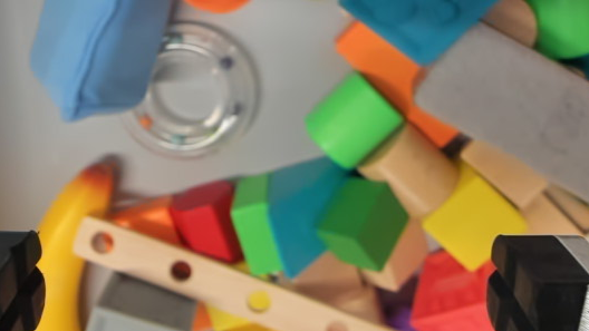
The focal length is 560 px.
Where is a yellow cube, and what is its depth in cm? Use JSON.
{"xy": [465, 225], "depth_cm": 33.1}
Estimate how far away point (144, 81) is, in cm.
30.5
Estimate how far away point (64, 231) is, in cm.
34.1
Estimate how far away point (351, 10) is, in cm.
27.3
